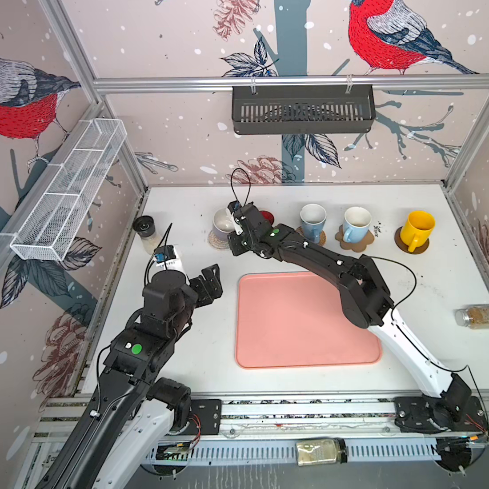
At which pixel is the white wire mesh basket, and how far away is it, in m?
(42, 237), 0.703 m
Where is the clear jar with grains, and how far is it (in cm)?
(474, 316), 85.5 cm
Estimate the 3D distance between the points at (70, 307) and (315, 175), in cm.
89.1
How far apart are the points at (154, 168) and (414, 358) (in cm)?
104.5
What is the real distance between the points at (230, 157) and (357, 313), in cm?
76.6
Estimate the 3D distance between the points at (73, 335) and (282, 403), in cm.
58.6
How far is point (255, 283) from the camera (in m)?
0.96
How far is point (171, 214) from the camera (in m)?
1.14
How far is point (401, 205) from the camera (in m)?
1.18
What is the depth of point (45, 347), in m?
0.77
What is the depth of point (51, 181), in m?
0.75
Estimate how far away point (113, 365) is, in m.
0.49
